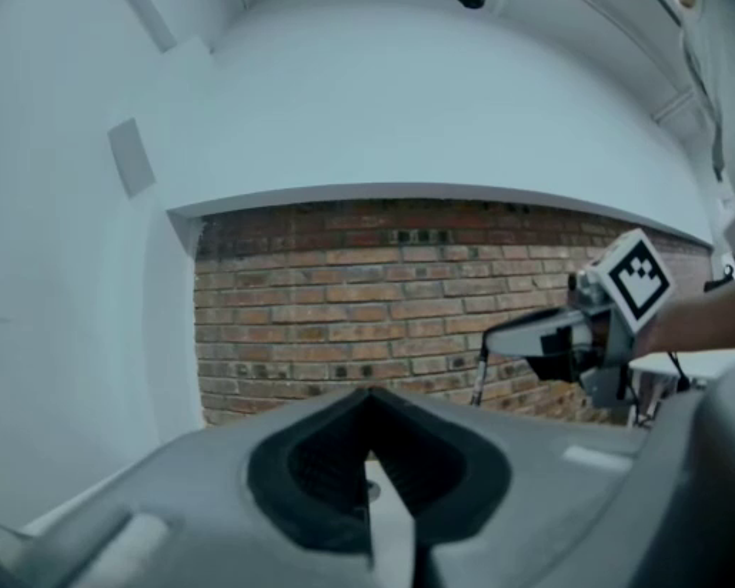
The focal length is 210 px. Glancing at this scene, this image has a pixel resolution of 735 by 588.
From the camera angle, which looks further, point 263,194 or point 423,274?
point 423,274

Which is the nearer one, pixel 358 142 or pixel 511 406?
pixel 358 142

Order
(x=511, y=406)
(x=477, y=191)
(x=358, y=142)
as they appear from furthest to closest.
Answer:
(x=511, y=406)
(x=477, y=191)
(x=358, y=142)

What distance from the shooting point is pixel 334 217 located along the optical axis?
63.7 centimetres

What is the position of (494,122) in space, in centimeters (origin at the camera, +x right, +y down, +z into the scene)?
(41.8, -54.7, 52.0)

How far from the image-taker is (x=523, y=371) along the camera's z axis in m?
0.625

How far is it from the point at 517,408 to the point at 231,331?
97.0 cm

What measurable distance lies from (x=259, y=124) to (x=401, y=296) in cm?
67.3

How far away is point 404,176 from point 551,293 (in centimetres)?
66.3

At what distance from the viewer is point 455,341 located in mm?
629

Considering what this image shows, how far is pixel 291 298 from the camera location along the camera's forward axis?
613 mm

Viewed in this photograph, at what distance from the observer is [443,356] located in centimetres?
62.4

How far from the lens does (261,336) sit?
597mm

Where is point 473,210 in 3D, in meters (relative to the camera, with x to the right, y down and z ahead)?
(0.361, -0.280, 0.662)

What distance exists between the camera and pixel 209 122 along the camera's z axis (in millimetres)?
470

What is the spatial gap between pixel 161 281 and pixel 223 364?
310mm

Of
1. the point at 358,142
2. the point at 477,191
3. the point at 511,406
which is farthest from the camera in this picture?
the point at 511,406

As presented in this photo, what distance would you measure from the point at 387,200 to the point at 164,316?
76.1 centimetres

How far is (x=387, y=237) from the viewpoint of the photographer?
64.4 centimetres

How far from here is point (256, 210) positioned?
0.620 meters

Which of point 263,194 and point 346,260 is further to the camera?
point 346,260

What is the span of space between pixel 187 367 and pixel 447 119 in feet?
3.645

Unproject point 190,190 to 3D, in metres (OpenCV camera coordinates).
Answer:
(-0.508, -0.294, 0.466)
